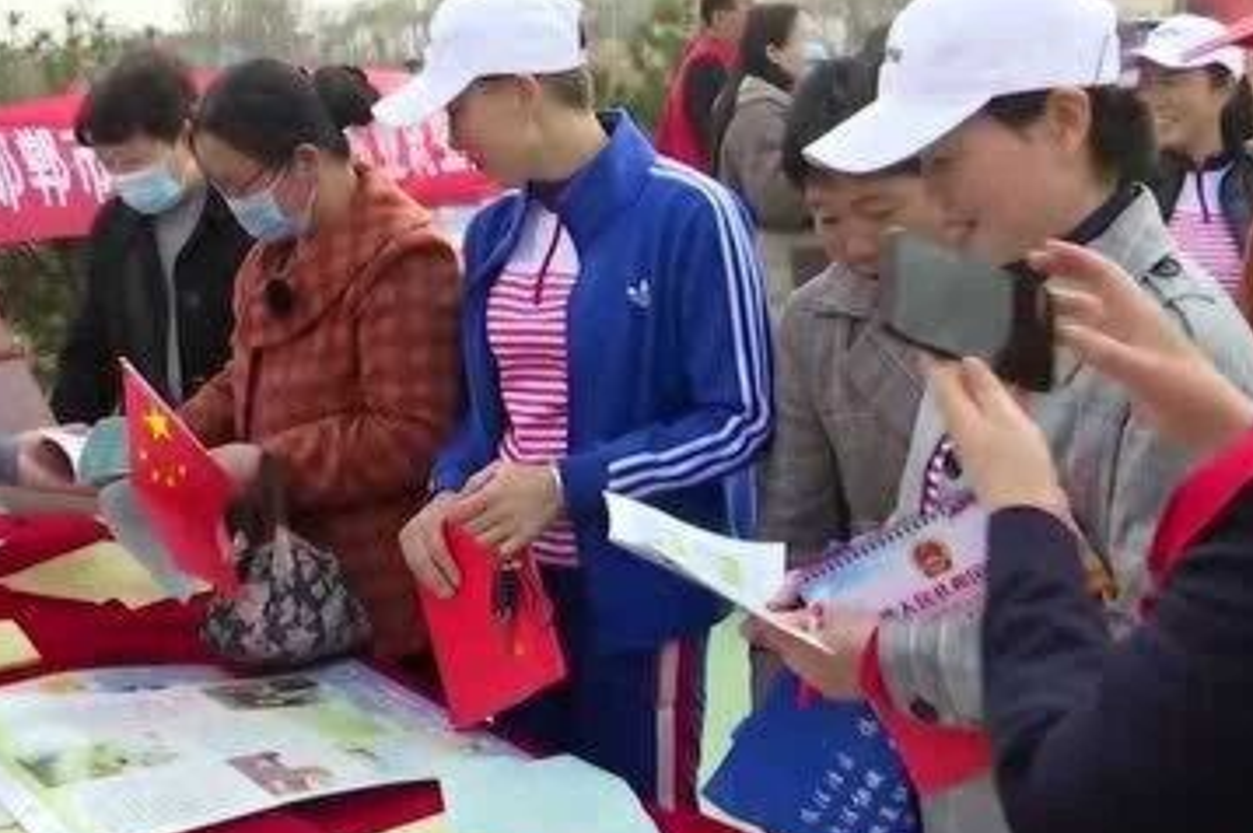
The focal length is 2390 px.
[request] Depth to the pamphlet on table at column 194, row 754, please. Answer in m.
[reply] 2.07 m
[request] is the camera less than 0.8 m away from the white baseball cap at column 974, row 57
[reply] no
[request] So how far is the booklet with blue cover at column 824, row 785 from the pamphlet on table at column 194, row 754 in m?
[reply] 0.55 m
